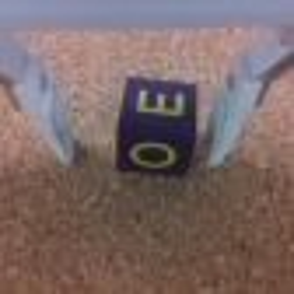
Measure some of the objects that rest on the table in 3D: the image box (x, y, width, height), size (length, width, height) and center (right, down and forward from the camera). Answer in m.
1. purple letter cube: [116, 77, 80, 98]; [0.036, 0.034, 0.034]; [0.004, -0.009, 0.184] m

